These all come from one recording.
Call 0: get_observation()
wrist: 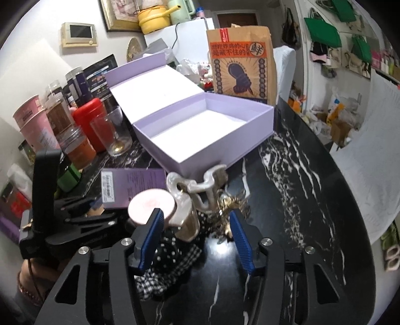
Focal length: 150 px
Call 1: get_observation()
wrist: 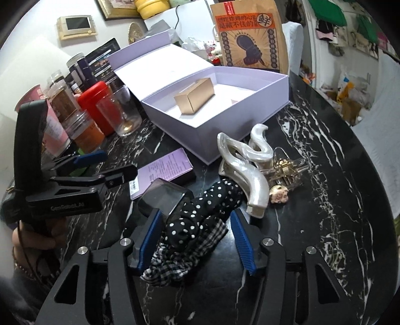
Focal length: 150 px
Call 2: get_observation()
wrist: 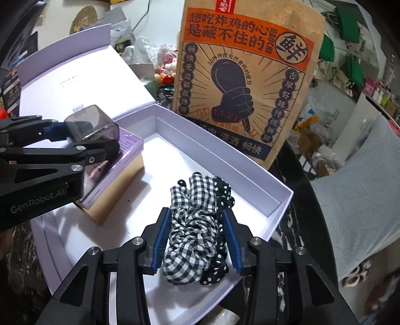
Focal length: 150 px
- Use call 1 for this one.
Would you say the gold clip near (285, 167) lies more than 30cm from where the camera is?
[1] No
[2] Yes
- 1
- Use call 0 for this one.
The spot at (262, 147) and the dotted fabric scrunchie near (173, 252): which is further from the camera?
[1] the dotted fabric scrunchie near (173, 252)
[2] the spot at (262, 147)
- 2
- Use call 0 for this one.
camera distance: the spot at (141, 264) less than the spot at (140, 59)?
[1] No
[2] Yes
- 2
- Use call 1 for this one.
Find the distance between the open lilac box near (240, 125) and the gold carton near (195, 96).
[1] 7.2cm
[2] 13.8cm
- 2
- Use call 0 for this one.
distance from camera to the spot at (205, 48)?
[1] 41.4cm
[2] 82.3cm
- 2
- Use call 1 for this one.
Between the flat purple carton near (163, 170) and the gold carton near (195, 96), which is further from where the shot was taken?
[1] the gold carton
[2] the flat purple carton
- 1
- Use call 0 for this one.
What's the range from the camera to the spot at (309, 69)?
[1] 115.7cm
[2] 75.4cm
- 1
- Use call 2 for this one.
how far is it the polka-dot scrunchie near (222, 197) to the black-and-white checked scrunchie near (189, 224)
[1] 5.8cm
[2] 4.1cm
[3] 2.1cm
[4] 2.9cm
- 2
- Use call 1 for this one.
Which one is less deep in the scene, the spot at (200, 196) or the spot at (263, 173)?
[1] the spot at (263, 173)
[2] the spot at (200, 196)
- 1
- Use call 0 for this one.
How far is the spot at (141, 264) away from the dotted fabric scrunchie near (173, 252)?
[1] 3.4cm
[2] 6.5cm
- 2
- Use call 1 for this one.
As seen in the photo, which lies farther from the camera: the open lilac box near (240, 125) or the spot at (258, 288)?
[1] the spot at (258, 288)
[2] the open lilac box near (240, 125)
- 2
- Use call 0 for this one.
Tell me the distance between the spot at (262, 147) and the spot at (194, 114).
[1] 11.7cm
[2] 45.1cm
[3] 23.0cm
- 3
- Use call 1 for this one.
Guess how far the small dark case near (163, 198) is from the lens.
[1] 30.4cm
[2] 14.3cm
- 2
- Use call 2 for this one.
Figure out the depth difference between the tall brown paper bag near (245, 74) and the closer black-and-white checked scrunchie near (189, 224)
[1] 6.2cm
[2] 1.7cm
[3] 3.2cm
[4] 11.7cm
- 3
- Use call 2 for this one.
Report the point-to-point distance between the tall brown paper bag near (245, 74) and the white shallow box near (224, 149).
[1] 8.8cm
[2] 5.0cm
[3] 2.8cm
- 1
